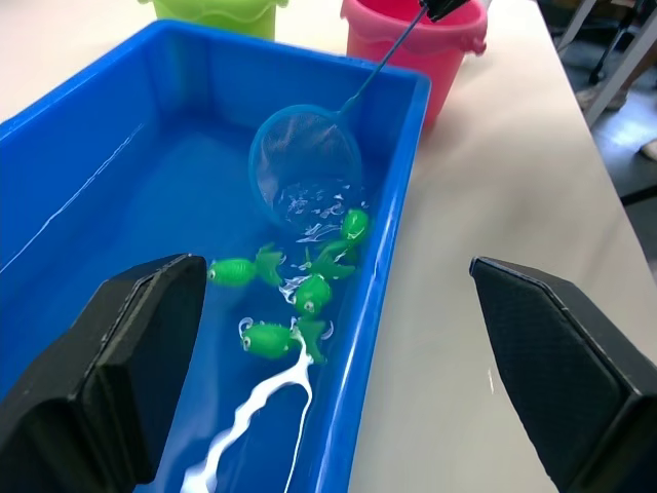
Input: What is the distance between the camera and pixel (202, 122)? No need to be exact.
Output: 30 centimetres
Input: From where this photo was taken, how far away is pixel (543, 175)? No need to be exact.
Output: 32 centimetres
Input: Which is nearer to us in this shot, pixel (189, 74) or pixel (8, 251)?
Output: Pixel (8, 251)
